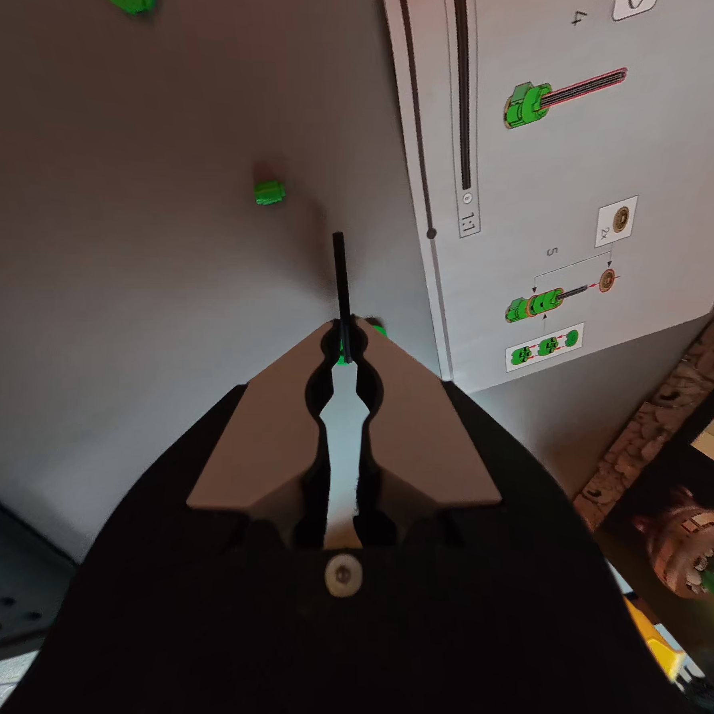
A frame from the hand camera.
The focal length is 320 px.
Input: How far away does the surface at x=36, y=296 sit from the point where this was shot? Roughly is fine.
Output: 13 centimeters
Input: Determine whether the surface at x=567, y=487 is positioned at a distance of less than 22 centimeters from the camera. Answer yes or no.
Output: no
Input: i need the depth for the surface at x=624, y=299
Roughly is fine.
Output: 19 centimeters
